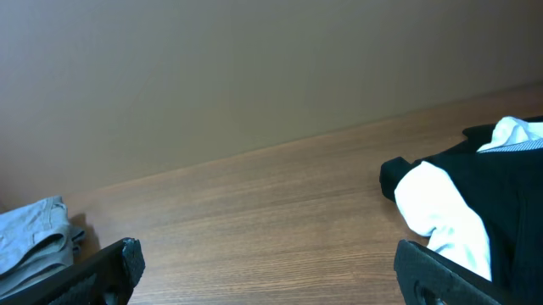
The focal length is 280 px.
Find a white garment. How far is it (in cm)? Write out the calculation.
Pixel: (439, 217)
Opposite edges: (429, 241), (471, 209)
Apparent size = sqrt((471 - 429)^2 + (241 - 209)^2) = 53 px
True size: about 5.0 cm
Distance = focal length * true size / apparent size = 280 * 5.0 / 53 = 26.4 cm
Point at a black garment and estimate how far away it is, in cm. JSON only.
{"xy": [496, 178], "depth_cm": 31.0}
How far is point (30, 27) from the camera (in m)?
0.564
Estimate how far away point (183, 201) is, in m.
0.546
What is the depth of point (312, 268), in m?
0.311
